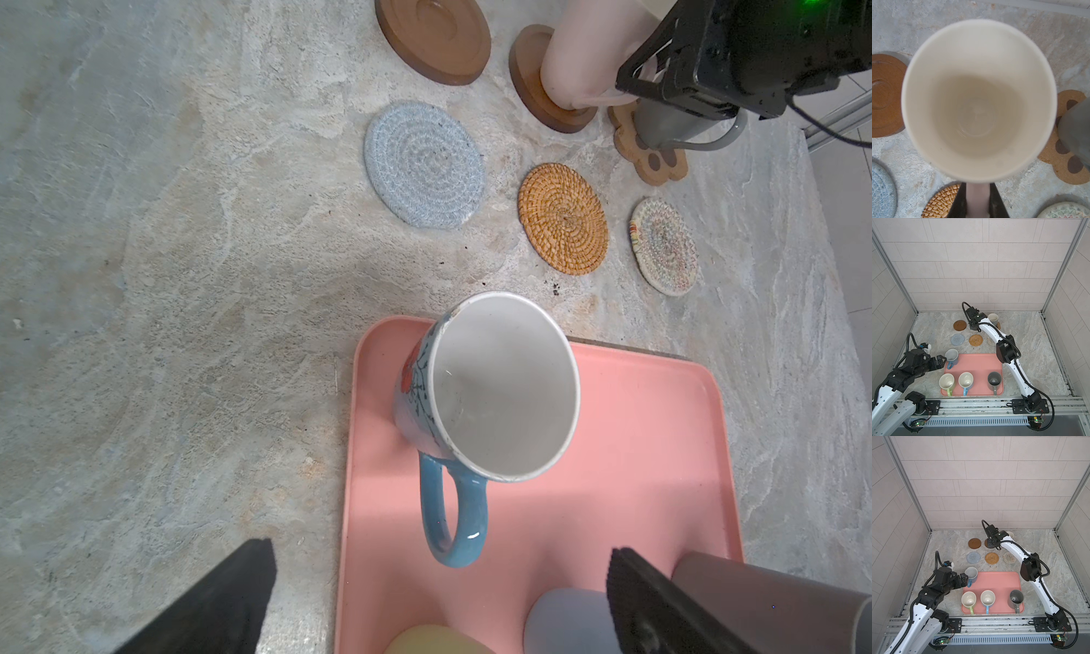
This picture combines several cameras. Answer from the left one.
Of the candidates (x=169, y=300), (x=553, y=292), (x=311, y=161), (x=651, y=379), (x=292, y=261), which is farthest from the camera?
(x=651, y=379)

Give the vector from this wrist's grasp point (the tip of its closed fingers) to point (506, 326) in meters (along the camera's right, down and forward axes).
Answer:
(0.037, -0.056, 0.104)

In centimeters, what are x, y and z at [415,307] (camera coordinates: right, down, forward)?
(-1.5, -1.2, 27.8)

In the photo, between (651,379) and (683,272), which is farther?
(683,272)

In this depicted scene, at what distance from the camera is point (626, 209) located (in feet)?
1.345

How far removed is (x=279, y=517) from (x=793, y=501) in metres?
0.552

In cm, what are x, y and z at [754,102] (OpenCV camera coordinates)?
(21.2, -14.0, 25.0)

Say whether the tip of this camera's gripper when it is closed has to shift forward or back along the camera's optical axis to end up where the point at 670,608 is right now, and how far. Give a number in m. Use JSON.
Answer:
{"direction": "back", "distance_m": 0.025}

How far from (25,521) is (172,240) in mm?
149

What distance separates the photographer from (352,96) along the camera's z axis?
301 millimetres

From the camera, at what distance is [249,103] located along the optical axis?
0.266 meters

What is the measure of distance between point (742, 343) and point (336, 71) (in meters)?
0.516

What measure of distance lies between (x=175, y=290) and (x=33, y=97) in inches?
4.89

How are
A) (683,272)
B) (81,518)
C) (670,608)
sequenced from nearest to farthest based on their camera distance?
1. (670,608)
2. (81,518)
3. (683,272)

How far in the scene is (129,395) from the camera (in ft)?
0.652

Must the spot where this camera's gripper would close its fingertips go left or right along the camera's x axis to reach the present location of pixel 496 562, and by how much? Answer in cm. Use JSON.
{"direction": "right", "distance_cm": 4.2}

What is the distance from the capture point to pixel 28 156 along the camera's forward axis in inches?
8.22

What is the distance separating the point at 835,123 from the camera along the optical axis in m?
0.665

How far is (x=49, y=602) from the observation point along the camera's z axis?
167mm

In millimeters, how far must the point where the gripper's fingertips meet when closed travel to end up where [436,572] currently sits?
173

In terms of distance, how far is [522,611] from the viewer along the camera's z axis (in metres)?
0.252

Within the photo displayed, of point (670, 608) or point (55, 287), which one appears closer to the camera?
point (670, 608)

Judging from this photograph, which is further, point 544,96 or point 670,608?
point 544,96

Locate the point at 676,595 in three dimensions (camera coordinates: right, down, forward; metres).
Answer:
(0.047, 0.049, 0.068)

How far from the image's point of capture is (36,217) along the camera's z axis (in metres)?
0.203

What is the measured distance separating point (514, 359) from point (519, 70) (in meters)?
0.304

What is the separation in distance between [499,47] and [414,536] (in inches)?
16.75
